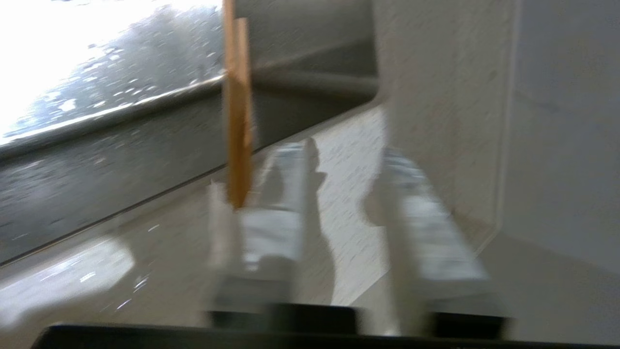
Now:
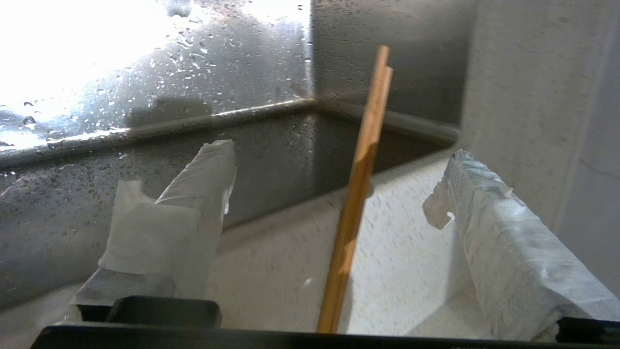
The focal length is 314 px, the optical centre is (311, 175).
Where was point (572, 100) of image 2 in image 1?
[496, 30]
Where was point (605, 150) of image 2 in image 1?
[535, 79]
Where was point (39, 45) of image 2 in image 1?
out of view
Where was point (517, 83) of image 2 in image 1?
[435, 19]
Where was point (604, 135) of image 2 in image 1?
[533, 63]
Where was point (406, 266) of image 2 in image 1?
[339, 231]
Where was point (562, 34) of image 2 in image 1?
out of view
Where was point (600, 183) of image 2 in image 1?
[536, 115]
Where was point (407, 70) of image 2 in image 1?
[319, 23]
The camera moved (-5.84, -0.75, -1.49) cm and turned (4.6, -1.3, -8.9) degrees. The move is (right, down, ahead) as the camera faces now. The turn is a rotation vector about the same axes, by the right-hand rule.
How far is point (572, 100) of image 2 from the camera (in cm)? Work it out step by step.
In image 1: (496, 30)
Lens distortion: small
Without the rotation = (496, 30) rotated by (-4.6, 1.3, 8.9) degrees = (518, 88)
Disparity in x = 518 − 572 = -54 px
Pixels from centre = 518 − 311 = 207 px
Depth = (focal length × move right − pixels from centre × move ahead) / disparity = (314 × (-5.84) − 207 × (-1.49)) / (-54) = (-1833.76 − (-308.43)) / (-54) = -1525.33 / (-54) = 28.2 cm
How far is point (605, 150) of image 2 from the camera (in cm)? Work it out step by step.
In image 1: (535, 79)
Lens distortion: small
Without the rotation = (535, 79) rotated by (-4.6, 1.3, 8.9) degrees = (552, 141)
Disparity in x = 552 − 605 = -53 px
Pixels from centre = 552 − 311 = 241 px
Depth = (focal length × move right − pixels from centre × move ahead) / disparity = (314 × (-5.84) − 241 × (-1.49)) / (-53) = (-1833.76 − (-359.09)) / (-53) = -1474.67 / (-53) = 27.8 cm
